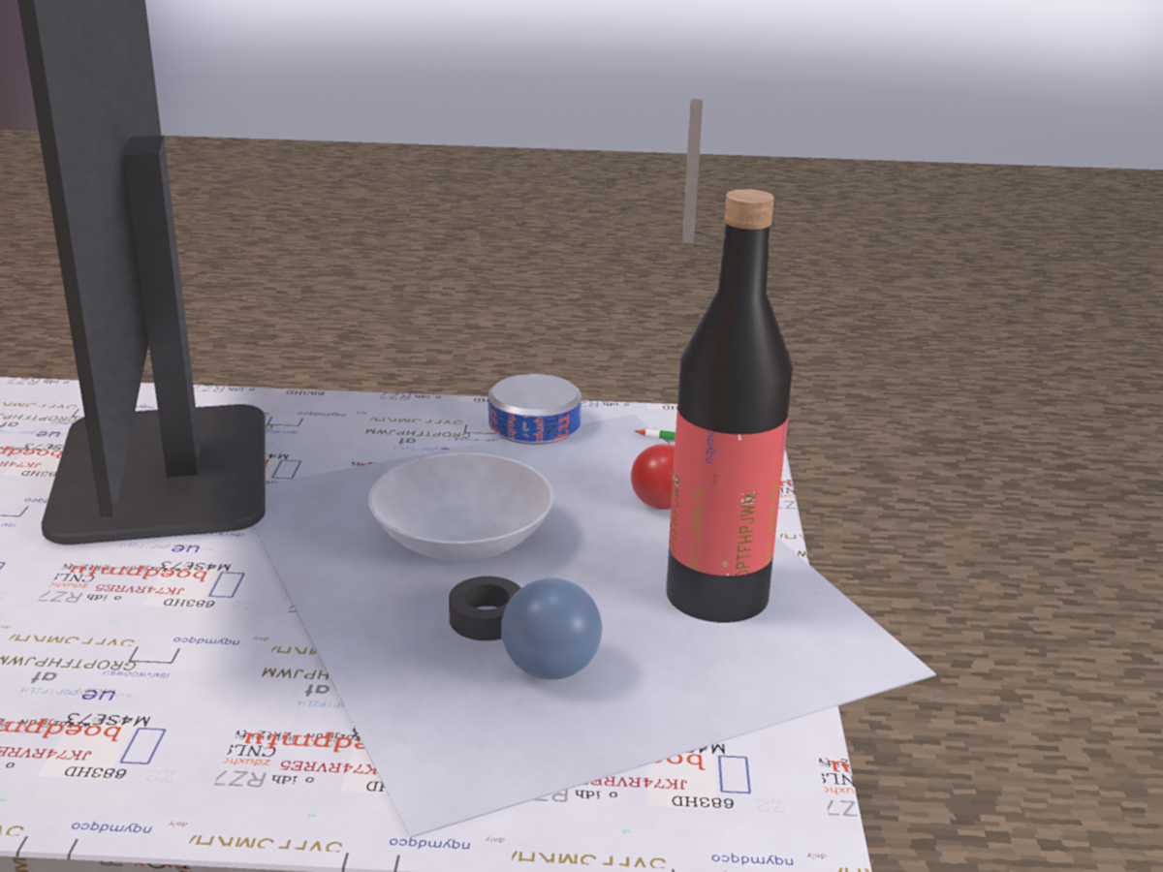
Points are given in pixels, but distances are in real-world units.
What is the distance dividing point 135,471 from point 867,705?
1471 millimetres

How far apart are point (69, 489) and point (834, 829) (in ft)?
2.19

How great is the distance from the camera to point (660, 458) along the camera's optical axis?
41.78 inches

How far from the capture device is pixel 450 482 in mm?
1083

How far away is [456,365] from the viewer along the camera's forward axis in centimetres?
345.5

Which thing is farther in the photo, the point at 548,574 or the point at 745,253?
the point at 548,574

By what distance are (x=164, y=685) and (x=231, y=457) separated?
0.30 meters

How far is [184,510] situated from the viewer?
3.448 feet

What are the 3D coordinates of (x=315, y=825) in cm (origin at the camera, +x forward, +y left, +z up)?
(75.8, 15.2, -22.3)

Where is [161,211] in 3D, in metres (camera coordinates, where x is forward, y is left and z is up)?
(1.001, 0.317, 0.169)

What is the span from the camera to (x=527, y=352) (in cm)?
354.6

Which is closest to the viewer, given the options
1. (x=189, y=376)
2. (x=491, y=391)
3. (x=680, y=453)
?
(x=680, y=453)

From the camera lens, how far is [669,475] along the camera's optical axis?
1.06 meters

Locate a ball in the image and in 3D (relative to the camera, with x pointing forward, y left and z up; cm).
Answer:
[551,629], at (84.4, 1.9, -12.3)

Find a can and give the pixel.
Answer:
[534, 409]

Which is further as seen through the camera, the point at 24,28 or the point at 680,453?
the point at 680,453

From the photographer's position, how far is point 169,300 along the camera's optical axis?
3.388ft

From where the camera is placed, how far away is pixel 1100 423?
3.23m

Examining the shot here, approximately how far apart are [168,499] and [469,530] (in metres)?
0.25
